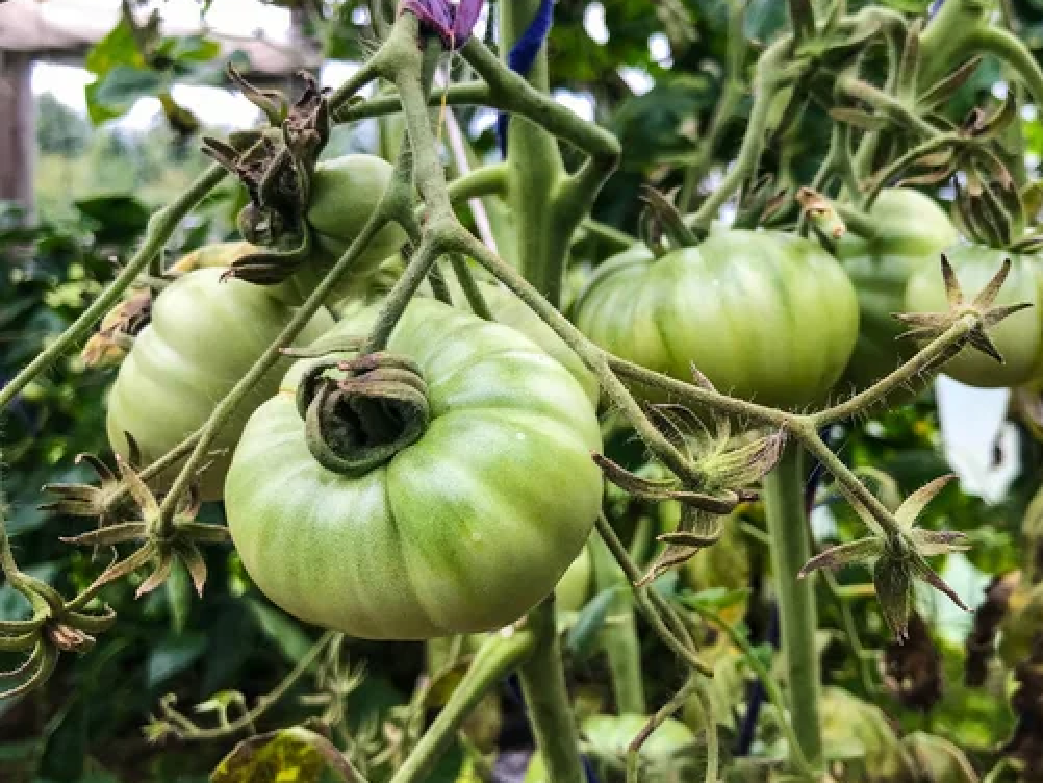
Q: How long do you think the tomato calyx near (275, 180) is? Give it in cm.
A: 5.1 cm
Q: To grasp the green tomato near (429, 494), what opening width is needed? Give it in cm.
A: 9.2 cm
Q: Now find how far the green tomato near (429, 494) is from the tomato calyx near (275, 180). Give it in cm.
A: 10.3 cm
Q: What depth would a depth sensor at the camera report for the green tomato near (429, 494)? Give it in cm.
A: 39.1 cm
